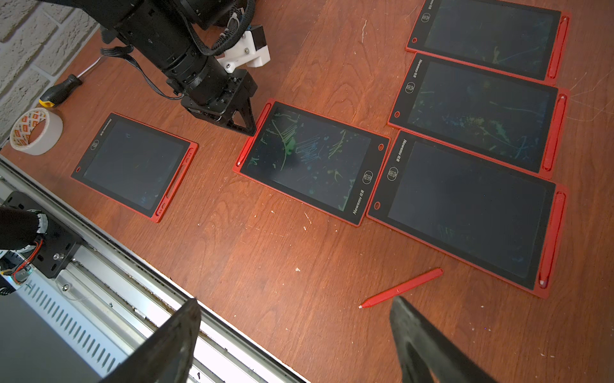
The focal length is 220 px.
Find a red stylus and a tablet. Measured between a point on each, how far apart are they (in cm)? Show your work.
Red stylus: at (406, 286), depth ≈ 27.9 cm
Tablet: at (314, 157), depth ≈ 34.2 cm
Gap in the image plane ≈ 20.1 cm
Depth gap = 34.2 − 27.9 = 6.3 cm
Straight-line distance = √(gap in the image plane² + depth gap²) = √(20.1² + 6.3²) = 21.1 cm
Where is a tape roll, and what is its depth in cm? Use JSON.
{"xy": [48, 134], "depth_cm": 41.1}
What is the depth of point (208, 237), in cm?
33.2
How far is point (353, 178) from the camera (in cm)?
32.5
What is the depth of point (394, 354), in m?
0.26
